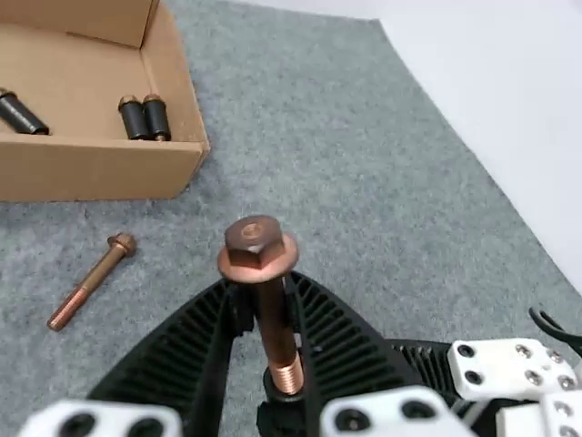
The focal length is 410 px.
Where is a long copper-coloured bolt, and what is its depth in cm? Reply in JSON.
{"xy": [122, 243], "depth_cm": 29.8}
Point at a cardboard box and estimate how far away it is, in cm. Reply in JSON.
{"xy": [71, 77], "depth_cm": 37.1}
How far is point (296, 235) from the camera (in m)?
0.380
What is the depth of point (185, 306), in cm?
11.1
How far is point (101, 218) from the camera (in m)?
0.316
